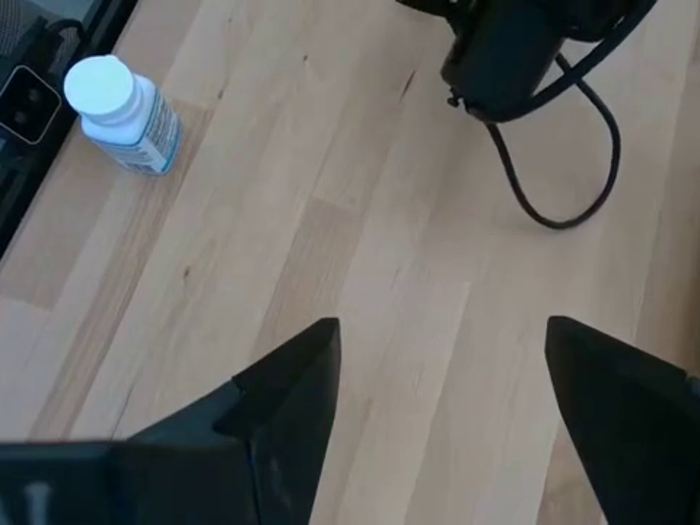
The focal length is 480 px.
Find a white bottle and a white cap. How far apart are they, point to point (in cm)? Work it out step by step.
White bottle: pixel (130, 118), depth ≈ 30.2 cm
White cap: pixel (101, 89), depth ≈ 28.9 cm
Offset in the image plane ≈ 1.7 cm
Depth offset = 30.2 - 28.9 = 1.3 cm
Total distance = √(offset in the image plane² + depth offset²) = √(1.7² + 1.3²) = 2.1 cm
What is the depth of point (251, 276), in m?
0.357
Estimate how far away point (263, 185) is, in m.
0.372
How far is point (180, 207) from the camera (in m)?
0.362
